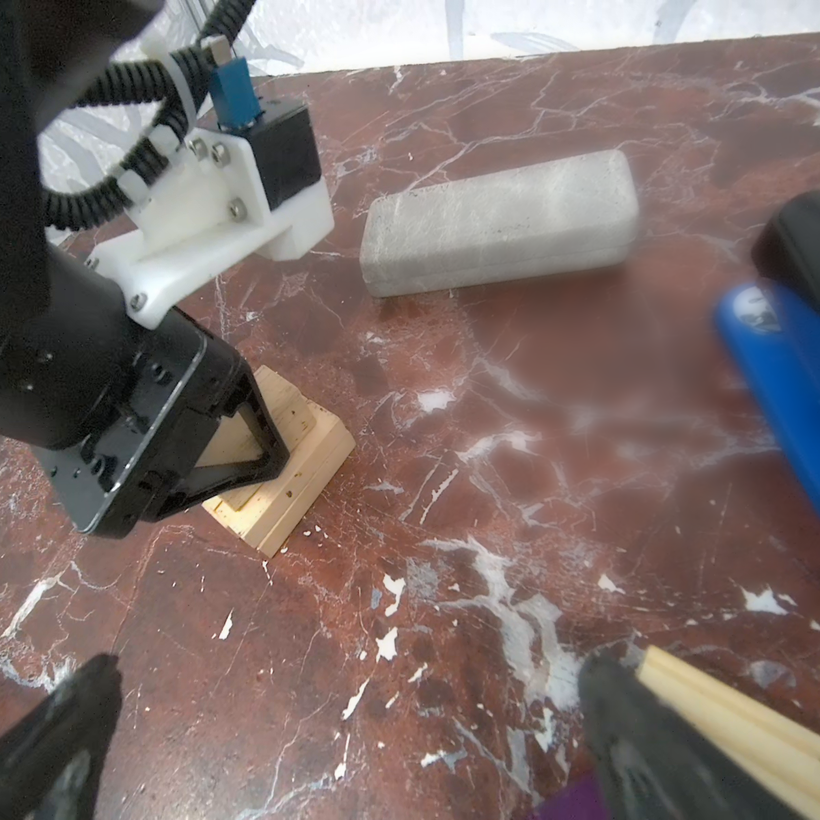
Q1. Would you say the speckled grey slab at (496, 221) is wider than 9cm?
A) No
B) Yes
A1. A

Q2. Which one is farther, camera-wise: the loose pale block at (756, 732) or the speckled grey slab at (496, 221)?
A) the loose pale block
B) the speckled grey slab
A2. B

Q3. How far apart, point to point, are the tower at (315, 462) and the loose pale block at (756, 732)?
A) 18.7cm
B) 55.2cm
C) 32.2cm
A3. A

